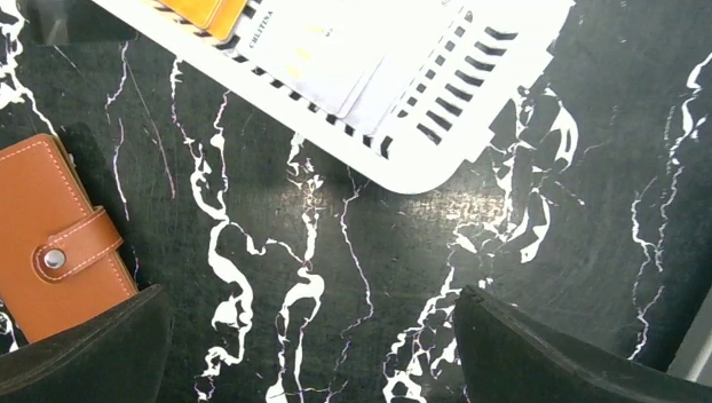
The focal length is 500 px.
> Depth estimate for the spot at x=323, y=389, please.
Its depth is about 0.287 m.
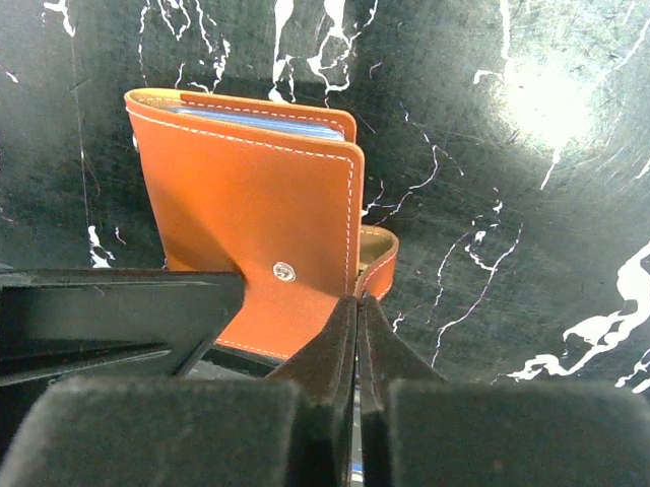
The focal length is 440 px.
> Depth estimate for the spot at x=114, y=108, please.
Its depth is about 0.158 m.
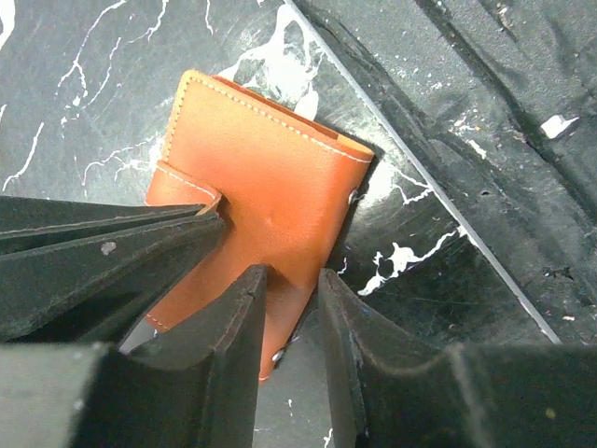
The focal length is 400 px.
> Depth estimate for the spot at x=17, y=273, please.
Its depth is about 0.095 m.
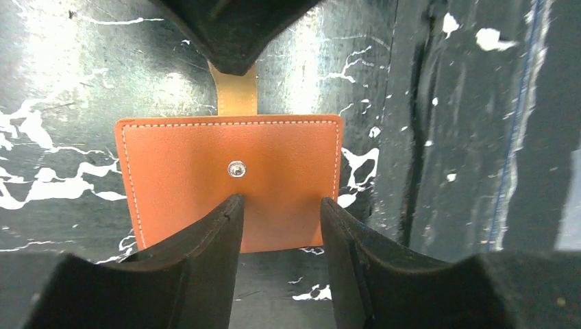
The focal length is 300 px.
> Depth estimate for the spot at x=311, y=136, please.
Its depth is about 0.146 m.
